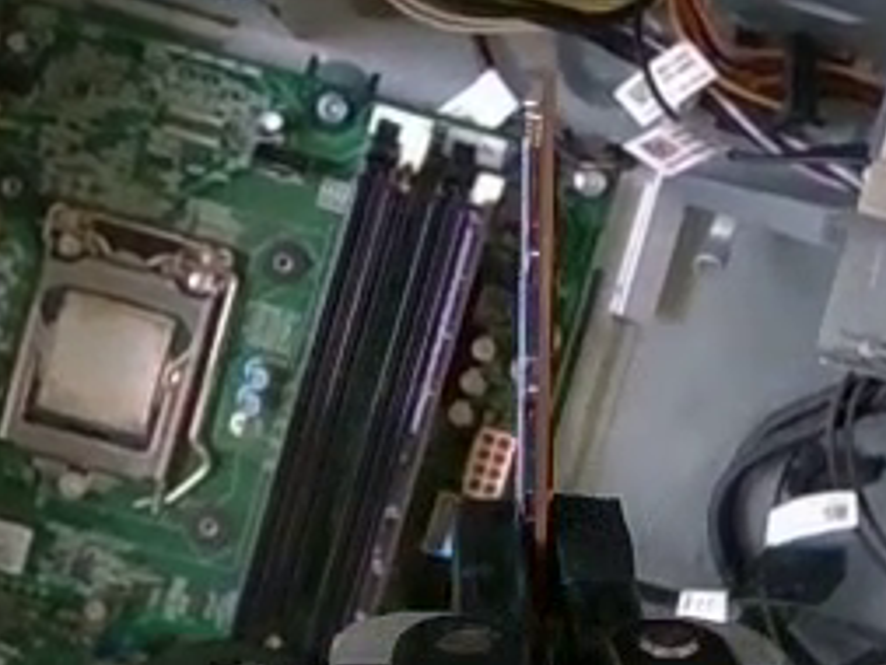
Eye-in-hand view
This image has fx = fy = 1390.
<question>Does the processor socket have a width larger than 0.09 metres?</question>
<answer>nope</answer>
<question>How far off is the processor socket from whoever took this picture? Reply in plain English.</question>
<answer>Depth: 0.368 metres.</answer>
